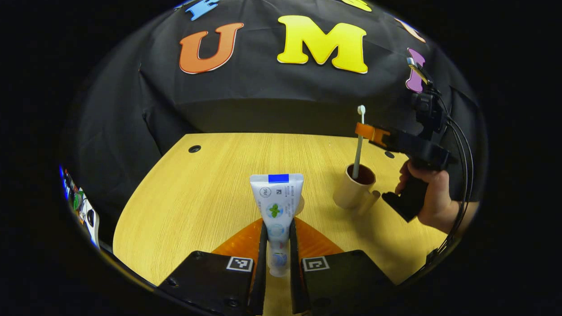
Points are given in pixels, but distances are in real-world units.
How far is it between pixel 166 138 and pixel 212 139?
0.942 ft

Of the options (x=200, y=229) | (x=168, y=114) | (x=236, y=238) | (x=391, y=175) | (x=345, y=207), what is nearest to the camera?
(x=236, y=238)

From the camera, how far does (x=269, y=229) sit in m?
0.119

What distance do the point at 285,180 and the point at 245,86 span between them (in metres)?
0.495

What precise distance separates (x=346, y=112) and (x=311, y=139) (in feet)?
0.681

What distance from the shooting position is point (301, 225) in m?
0.123

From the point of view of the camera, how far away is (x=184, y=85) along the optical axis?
42.1cm

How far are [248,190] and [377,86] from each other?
655 millimetres

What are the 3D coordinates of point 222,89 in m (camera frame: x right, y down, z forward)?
(-0.221, -0.300, 0.460)

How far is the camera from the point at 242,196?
35.1cm

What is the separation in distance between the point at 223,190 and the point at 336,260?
1.171ft

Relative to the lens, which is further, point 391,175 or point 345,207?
point 391,175

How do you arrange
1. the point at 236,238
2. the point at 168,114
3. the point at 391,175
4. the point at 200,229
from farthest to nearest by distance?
the point at 168,114 → the point at 391,175 → the point at 200,229 → the point at 236,238

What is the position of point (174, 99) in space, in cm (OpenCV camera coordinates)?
(-46.2, -29.7, 44.6)

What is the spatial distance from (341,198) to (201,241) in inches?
13.52

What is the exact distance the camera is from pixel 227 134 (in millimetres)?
624

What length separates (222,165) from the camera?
44.9 cm

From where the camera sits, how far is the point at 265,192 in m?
0.112

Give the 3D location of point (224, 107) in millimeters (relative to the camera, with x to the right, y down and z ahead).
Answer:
(-224, -229, 510)

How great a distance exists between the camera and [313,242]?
9.5 centimetres

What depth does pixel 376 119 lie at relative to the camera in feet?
1.750

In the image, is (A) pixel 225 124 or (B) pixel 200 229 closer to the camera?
(B) pixel 200 229

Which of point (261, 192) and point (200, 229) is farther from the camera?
point (200, 229)
